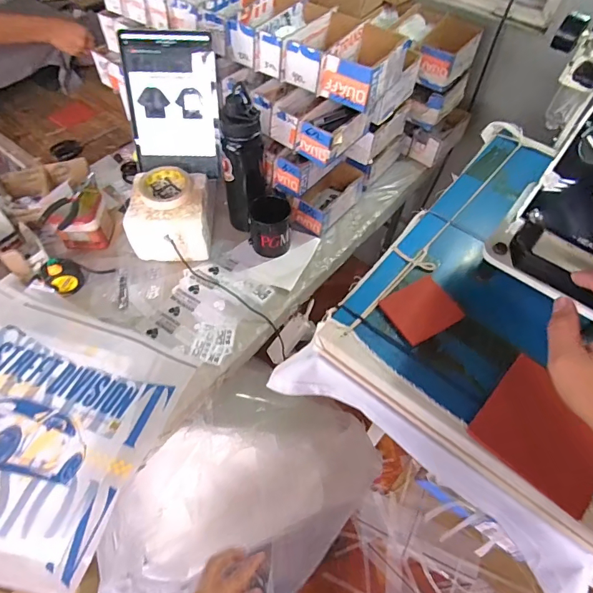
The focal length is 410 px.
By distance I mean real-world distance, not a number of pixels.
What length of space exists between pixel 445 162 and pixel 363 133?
1.352 ft

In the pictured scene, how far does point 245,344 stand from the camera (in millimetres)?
730

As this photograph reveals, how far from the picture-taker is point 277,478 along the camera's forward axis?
2.590ft

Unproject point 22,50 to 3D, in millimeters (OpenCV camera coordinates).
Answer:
(-721, -648, 1086)

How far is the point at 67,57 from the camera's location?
3.709ft

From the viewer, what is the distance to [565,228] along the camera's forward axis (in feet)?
1.28

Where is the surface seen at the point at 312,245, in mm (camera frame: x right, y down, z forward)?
(34, -109, 870)

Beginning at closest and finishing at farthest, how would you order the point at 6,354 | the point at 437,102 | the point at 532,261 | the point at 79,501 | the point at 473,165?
1. the point at 532,261
2. the point at 79,501
3. the point at 6,354
4. the point at 473,165
5. the point at 437,102

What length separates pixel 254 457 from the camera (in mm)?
812

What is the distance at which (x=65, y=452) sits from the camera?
586mm

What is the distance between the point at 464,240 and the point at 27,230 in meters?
0.80

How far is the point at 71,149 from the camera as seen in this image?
3.402 feet

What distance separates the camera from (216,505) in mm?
816

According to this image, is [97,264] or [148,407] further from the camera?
[97,264]

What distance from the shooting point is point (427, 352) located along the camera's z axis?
1.757 ft

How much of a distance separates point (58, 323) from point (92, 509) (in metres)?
0.30

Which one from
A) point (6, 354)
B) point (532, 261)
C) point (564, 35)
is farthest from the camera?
point (6, 354)

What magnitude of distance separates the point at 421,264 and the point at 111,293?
0.56 metres

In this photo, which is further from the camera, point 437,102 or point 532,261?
point 437,102

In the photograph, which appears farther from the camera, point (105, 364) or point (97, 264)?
point (97, 264)

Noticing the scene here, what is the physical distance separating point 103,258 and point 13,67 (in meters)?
0.69

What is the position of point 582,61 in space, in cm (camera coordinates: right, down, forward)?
(31.8, -26.1, 45.9)

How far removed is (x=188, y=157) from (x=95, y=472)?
574 millimetres
